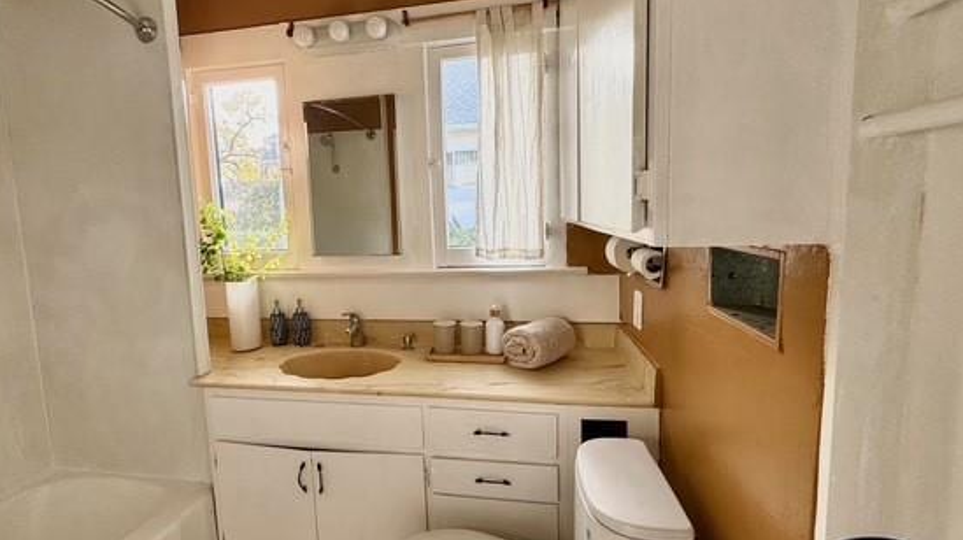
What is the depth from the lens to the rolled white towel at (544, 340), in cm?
165.3
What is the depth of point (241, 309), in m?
2.00
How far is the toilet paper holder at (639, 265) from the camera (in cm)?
133.4
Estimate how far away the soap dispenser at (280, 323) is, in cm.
208.4
